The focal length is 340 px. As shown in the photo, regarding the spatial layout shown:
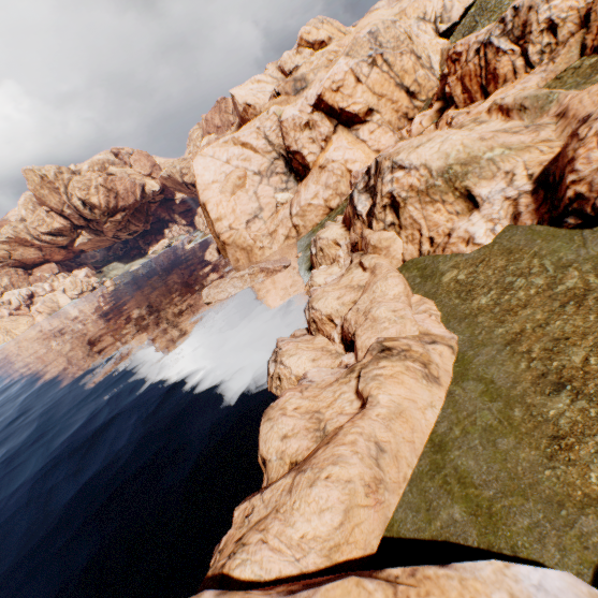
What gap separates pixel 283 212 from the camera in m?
59.5

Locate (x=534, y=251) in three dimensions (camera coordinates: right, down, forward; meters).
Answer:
(11.99, -2.40, 17.54)

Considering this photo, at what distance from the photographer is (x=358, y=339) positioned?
745 inches

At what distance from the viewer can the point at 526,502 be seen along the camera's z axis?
32.6 feet

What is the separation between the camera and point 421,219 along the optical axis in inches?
965

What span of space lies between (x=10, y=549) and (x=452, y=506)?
27305 millimetres

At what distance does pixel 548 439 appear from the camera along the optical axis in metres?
10.9

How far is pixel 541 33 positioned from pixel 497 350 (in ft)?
130

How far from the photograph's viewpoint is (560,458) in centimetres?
1022

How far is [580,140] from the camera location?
16.5 metres

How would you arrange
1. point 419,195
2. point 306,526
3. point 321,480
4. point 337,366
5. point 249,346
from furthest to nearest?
point 249,346
point 419,195
point 337,366
point 321,480
point 306,526

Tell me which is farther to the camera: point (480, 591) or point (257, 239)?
point (257, 239)

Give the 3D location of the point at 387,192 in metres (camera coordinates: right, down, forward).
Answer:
(6.66, -8.03, 26.22)

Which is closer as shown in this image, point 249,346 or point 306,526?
point 306,526

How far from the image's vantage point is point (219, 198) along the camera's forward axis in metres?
63.0

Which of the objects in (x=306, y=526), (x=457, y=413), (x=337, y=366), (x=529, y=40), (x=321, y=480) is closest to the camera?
(x=306, y=526)

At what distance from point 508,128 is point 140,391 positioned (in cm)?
4011

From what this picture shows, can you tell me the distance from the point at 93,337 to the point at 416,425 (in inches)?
2603

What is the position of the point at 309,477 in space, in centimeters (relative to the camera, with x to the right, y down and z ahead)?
(31, 522, 991)

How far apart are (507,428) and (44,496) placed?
30.9 m

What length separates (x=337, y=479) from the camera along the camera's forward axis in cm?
956

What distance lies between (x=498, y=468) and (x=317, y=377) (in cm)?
888

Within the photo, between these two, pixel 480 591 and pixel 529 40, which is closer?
pixel 480 591
